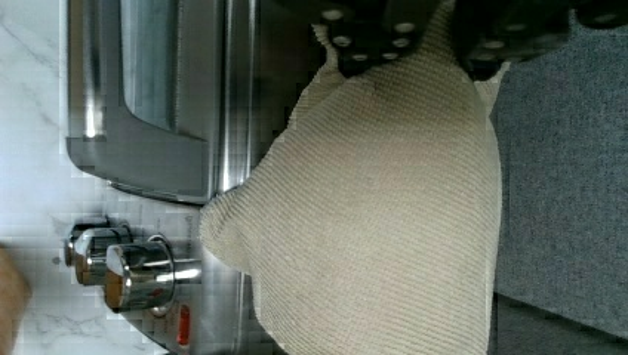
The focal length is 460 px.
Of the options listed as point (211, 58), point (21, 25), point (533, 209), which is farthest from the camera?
point (533, 209)

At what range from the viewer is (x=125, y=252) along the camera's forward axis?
225mm

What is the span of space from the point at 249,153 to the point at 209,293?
70 mm

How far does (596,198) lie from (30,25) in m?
0.46

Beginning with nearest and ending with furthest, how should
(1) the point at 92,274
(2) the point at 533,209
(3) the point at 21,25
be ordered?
(1) the point at 92,274 < (3) the point at 21,25 < (2) the point at 533,209

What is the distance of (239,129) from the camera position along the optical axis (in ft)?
0.70

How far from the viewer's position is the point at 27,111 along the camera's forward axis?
351mm

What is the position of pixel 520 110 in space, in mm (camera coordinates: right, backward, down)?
(184, -422, -58)

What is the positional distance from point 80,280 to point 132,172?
0.382 ft

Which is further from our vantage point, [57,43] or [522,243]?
[522,243]

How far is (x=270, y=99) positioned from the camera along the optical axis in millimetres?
217

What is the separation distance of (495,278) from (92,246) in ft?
1.23

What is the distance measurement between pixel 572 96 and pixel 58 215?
426 mm

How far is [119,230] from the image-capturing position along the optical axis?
0.28 metres

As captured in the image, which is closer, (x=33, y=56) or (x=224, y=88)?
(x=224, y=88)

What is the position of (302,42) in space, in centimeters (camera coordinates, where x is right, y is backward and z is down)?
(-0.9, -22.2, -6.4)

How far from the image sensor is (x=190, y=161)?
0.21 metres

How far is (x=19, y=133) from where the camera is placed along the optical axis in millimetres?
350

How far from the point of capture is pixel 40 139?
14.05 inches

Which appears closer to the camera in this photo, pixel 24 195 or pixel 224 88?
pixel 224 88

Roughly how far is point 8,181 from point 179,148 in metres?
0.23

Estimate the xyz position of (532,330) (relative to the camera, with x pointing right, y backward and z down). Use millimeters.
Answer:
(187, -406, 140)

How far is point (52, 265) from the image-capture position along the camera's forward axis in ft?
1.20
